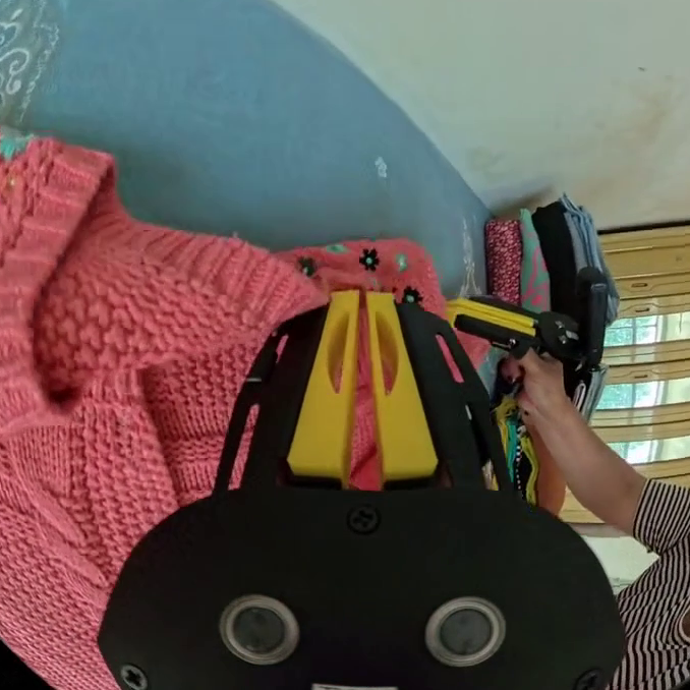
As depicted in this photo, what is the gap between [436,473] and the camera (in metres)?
0.066

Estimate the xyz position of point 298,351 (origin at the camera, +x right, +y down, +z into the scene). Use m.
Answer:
(-0.015, 0.002, 0.094)

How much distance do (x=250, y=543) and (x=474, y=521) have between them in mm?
44

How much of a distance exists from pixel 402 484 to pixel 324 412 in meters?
0.028

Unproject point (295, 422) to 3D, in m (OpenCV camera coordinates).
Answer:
(-0.013, 0.021, 0.076)

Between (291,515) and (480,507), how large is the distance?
38 mm

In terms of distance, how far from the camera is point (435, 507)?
0.052 meters

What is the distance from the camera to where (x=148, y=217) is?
0.124m

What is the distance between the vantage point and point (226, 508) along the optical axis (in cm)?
5.4

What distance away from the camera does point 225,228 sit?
0.161 m

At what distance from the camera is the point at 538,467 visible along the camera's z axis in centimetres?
59.9

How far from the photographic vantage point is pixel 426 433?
0.238ft

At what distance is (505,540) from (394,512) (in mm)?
24

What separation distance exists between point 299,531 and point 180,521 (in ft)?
0.087

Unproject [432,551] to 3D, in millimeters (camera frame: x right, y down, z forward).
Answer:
(16, 40, 46)

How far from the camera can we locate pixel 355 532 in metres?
0.050

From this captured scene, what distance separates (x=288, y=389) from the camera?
3.30 inches

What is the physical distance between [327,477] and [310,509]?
0.014 metres
